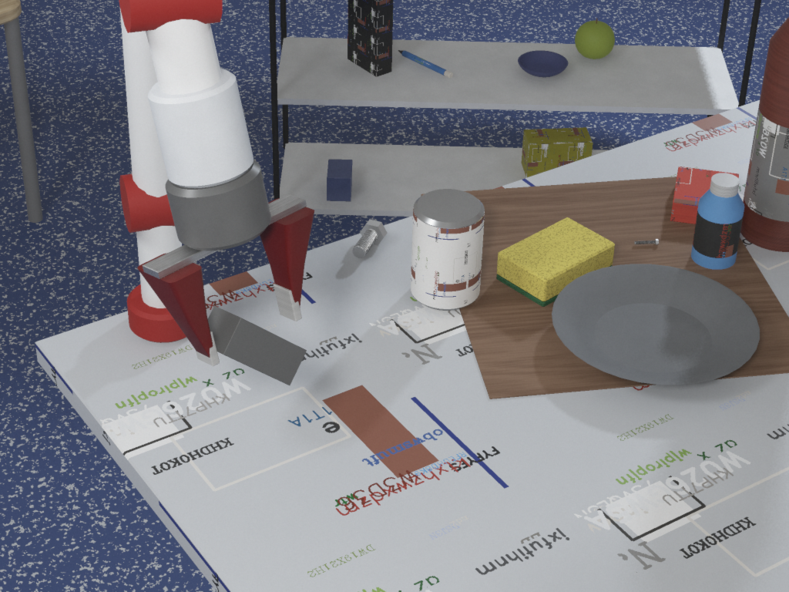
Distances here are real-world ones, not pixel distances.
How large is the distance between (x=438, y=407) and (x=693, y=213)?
451mm

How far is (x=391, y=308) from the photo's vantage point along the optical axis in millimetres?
1748

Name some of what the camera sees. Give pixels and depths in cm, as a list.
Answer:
- bottle [718,223]: 178.5 cm
- sponge [552,260]: 176.3 cm

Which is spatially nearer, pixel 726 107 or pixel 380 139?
pixel 726 107

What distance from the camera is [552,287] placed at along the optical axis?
1.746 metres

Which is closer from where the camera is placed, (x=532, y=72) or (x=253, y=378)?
(x=253, y=378)

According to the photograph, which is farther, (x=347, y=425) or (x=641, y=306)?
(x=641, y=306)

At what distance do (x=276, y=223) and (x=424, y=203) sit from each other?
1.665 feet

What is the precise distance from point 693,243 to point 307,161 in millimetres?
1682

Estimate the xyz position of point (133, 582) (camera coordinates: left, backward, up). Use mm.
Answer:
(383, -2428, -421)

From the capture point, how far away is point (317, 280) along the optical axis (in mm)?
1788

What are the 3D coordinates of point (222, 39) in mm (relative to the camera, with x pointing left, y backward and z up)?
(406, -3891, 603)

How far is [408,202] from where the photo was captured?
10.790 feet

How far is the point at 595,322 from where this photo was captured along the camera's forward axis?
1724 millimetres

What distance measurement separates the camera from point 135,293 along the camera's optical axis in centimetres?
170.0

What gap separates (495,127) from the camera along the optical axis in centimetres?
357.1

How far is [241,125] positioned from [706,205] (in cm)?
77.3

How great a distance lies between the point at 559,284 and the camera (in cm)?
175.2
